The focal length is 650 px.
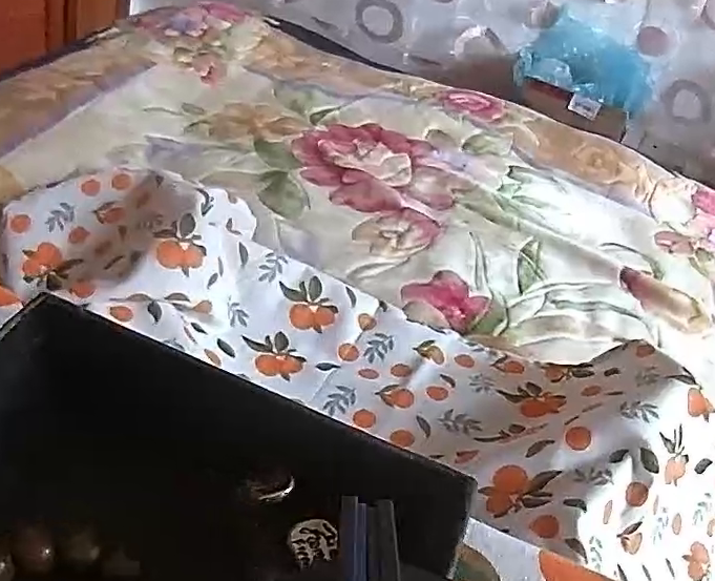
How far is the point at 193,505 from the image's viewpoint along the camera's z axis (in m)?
0.169

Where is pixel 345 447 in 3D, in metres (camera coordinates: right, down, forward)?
(-0.003, 0.036, 0.147)

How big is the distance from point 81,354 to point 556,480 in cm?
40.0

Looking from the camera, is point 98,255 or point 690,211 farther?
point 690,211

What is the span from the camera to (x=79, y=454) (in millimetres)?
175

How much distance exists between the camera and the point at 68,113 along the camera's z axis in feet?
2.787

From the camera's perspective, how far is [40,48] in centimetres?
108.8

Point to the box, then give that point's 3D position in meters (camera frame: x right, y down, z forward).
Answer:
(34, 378), at (-0.091, 0.023, 0.164)

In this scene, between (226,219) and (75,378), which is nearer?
(75,378)

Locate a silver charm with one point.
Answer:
(312, 543)

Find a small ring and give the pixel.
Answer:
(270,489)

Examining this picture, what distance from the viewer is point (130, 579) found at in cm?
15.6

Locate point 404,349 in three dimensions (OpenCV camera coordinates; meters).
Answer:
(0.047, 0.058, 0.636)

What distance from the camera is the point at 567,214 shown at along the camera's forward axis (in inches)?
38.13

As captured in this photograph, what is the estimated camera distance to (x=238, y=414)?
0.154 m

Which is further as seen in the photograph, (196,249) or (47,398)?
(196,249)

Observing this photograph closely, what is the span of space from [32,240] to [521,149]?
0.823 metres

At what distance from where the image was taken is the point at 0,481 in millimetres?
158

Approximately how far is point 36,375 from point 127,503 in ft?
0.149

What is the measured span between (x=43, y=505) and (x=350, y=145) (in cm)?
90.0
